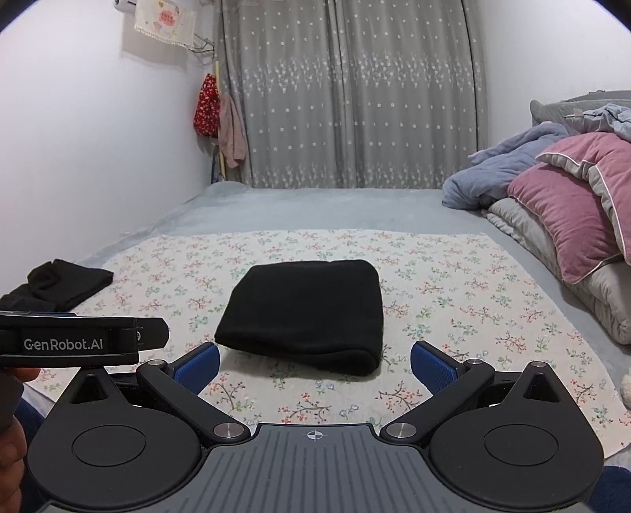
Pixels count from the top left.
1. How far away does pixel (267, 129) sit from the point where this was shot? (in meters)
Looks like 2.34 m.
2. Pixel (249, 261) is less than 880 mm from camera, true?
yes
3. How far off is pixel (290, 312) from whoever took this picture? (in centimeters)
40 cm, roughly.
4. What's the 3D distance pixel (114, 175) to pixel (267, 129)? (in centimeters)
The distance is about 140 cm.
